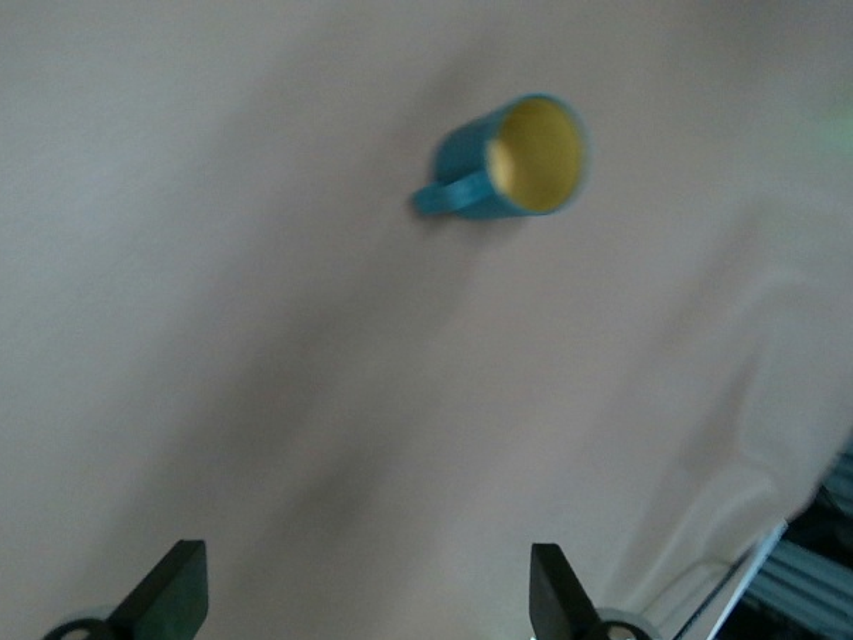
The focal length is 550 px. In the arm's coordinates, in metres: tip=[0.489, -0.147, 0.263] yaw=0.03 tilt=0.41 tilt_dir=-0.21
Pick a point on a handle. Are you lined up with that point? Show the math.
Handle: pixel (433, 198)
Where the gripper would land: (250, 371)
Error right in the picture ≈ 0.137 m
Error up in the picture ≈ 0.124 m
Picture right, in the arm's axes = (cos(yaw), sin(yaw)) = (cos(0.03), sin(0.03)) = (1.000, 0.030)
Picture up, in the arm's axes = (-sin(yaw), cos(yaw)) = (-0.030, 1.000)
Move = error right × picture right + error up × picture up = 0.137 × (1.000, 0.030) + 0.124 × (-0.030, 1.000) = (0.133, 0.128) m
New position = tip + move = (0.489, -0.147) + (0.133, 0.128) = (0.622, -0.019) m
Distance to move = √(0.133² + 0.128²) = 0.185 m
Lined up (within 0.02 m)? 0.185 ≥ 0.02, so no
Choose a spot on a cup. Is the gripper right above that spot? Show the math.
Cup: pixel (515, 162)
Where the gripper would land: (250, 371)
Error right in the picture ≈ 0.212 m
Error up in the picture ≈ 0.155 m
Picture right, in the arm's axes = (cos(yaw), sin(yaw)) = (cos(0.03), sin(0.03)) = (1.000, 0.030)
Picture up, in the arm's axes = (-sin(yaw), cos(yaw)) = (-0.030, 1.000)
Move = error right × picture right + error up × picture up = 0.212 × (1.000, 0.030) + 0.155 × (-0.030, 1.000) = (0.207, 0.161) m
New position = tip + move = (0.489, -0.147) + (0.207, 0.161) = (0.696, 0.014) m
Distance to move = √(0.207² + 0.161²) = 0.262 m
Lined up (within 0.02 m)? 0.262 ≥ 0.02, so no
